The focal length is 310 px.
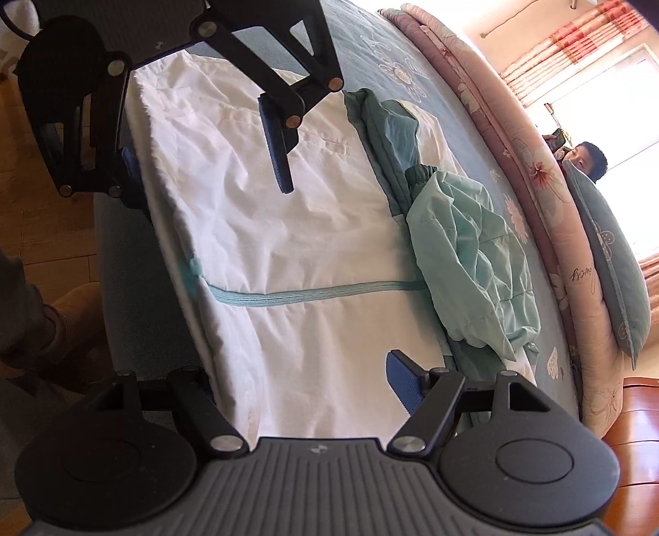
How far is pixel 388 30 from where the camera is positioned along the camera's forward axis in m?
0.83

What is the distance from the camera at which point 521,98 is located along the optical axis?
6.273 ft

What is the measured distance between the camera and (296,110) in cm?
12.1

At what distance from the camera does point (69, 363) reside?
0.37m

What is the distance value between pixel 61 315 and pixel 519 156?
4.022 ft

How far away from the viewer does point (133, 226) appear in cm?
15.7

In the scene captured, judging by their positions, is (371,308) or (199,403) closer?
(199,403)

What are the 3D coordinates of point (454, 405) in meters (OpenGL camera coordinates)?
(0.033, -0.036, -0.071)

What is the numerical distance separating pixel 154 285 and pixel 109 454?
0.420ft

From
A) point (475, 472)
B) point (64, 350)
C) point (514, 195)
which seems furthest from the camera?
point (514, 195)

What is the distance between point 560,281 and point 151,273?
3.437 feet

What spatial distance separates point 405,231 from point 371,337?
0.13m

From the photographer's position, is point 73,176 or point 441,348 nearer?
point 73,176

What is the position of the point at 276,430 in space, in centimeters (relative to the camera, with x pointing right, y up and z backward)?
(-3.0, -9.4, -16.0)

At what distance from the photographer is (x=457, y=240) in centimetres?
29.3

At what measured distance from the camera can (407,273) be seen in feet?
0.94

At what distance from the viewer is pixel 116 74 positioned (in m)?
0.08

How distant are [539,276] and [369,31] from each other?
81.1cm

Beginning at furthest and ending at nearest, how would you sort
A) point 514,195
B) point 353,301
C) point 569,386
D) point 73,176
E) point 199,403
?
point 514,195 → point 569,386 → point 353,301 → point 73,176 → point 199,403

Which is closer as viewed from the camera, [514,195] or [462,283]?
[462,283]

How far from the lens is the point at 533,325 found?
0.34 metres

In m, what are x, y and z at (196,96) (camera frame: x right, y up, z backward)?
(-0.114, 0.152, -0.223)

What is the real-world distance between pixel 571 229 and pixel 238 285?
0.97 meters
